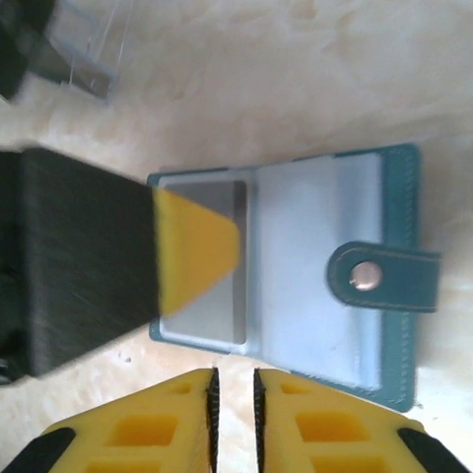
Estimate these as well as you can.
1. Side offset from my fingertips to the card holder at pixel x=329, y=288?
right 0.03m
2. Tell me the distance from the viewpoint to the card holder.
0.13m
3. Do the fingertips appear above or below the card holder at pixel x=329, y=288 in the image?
below
